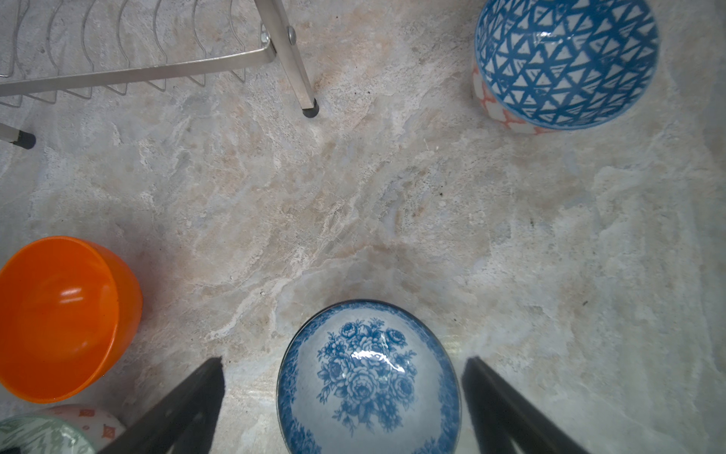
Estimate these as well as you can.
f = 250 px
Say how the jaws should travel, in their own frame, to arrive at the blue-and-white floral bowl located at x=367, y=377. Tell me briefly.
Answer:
2.1 cm right, 10.8 cm down and 7.2 cm forward to get there.
